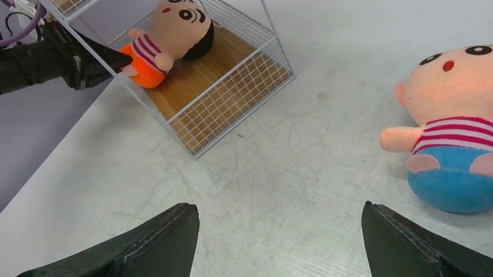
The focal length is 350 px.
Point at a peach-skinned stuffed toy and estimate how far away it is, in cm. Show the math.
Location: (464, 96)
Opposite edges: (460, 212), (464, 48)
Size in pixels = sqrt((464 - 460)^2 + (212 - 48)^2) = 164 px
Physical size ≈ 15.7 cm
Distance = focal length * physical size / size in pixels = 350 * 15.7 / 164 = 33.5 cm
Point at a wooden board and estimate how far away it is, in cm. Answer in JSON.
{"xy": [217, 109], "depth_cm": 53.5}
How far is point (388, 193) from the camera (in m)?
0.381
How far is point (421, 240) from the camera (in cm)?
9.8
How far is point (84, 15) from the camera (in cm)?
68.1
